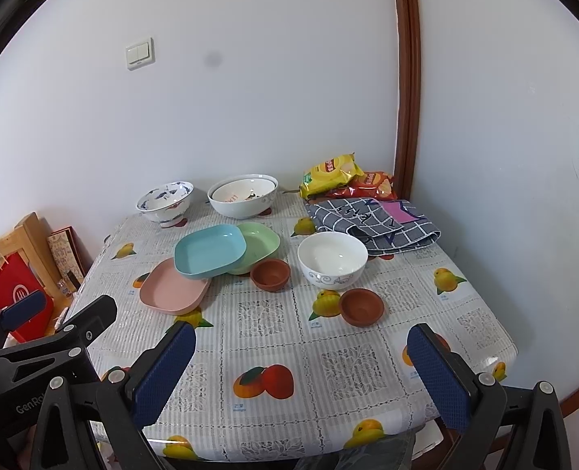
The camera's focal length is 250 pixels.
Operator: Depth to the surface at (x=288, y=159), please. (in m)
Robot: 0.770
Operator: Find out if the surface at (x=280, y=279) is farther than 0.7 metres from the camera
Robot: No
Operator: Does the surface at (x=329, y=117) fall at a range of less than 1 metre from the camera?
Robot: Yes
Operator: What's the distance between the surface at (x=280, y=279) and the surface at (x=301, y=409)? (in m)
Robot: 0.240
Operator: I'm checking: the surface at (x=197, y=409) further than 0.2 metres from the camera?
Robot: Yes
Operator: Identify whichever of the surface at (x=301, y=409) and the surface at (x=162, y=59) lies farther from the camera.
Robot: surface at (x=162, y=59)
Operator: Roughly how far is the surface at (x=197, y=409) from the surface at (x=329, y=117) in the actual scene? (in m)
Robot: 0.790
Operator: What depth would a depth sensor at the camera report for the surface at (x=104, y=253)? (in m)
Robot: 0.584
